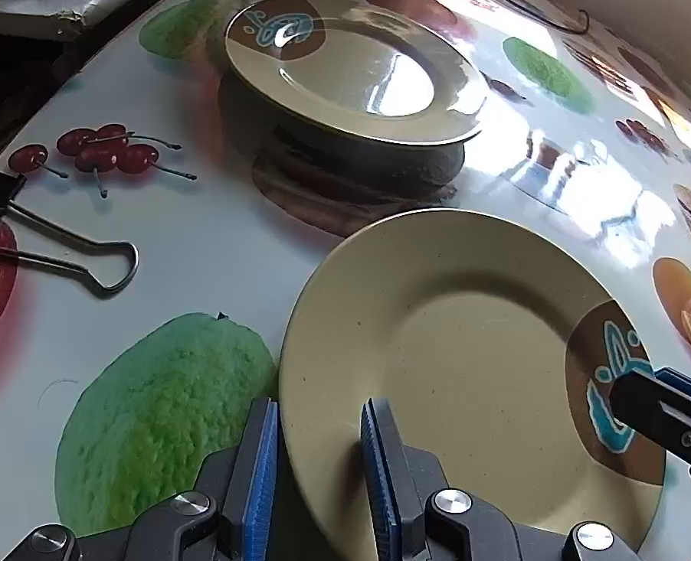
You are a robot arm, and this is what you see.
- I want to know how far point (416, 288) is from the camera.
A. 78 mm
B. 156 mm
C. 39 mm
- B
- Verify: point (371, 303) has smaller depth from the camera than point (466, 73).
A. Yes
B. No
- A
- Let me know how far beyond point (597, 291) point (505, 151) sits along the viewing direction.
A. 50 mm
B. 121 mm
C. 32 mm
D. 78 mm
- D
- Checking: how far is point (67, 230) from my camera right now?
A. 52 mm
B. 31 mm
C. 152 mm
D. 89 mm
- C
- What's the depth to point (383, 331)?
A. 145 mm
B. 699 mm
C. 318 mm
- A
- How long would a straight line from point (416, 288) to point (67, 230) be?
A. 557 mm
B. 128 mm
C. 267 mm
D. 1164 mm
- B
